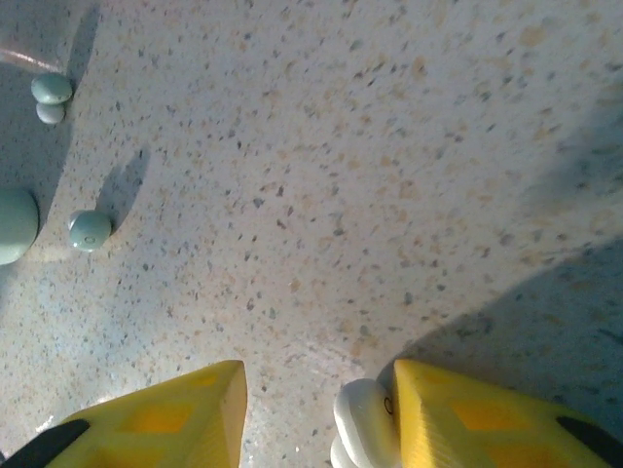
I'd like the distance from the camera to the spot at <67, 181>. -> ~0.203 metres
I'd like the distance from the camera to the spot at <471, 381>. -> ~0.076 metres
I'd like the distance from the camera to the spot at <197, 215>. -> ~0.142 metres
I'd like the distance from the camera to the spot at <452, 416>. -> ~0.064 metres
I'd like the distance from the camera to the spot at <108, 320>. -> ~0.183 metres
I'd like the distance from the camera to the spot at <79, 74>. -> ~0.192 metres
